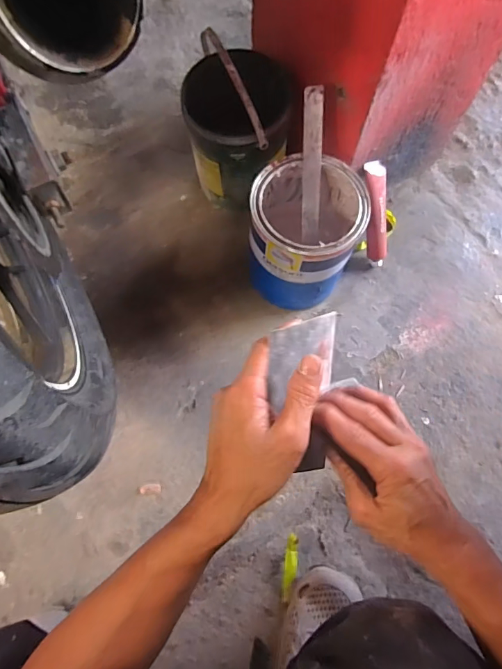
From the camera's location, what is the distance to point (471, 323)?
0.753 m

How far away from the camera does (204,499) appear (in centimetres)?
29.7

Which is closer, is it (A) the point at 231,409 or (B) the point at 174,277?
(A) the point at 231,409

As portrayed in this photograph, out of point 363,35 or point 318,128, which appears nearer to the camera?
point 363,35

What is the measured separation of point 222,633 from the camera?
62.2cm

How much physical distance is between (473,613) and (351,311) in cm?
51.9

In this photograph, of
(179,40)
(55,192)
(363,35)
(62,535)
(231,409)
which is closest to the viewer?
(231,409)

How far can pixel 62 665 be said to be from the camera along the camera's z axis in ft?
0.960

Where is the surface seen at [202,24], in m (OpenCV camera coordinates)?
(-0.112, -0.720, 0.973)

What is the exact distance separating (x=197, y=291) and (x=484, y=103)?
79.1 centimetres

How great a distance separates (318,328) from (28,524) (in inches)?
22.53

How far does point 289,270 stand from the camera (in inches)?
24.00

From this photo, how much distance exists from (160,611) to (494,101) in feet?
3.817

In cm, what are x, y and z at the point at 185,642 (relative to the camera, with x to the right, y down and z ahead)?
(-9.5, 44.9, 61.1)

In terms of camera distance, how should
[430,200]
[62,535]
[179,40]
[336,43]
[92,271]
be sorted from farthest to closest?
[179,40] → [430,200] → [92,271] → [62,535] → [336,43]

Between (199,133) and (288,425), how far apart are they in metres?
0.528

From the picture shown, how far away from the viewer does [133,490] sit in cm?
66.4

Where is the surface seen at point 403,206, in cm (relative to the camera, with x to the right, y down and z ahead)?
(30.4, -25.6, 83.5)

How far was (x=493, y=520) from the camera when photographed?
2.123 ft

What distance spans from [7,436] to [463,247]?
0.824 meters

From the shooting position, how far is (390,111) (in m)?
0.593

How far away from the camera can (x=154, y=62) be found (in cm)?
93.7

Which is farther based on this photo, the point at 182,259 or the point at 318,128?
the point at 182,259
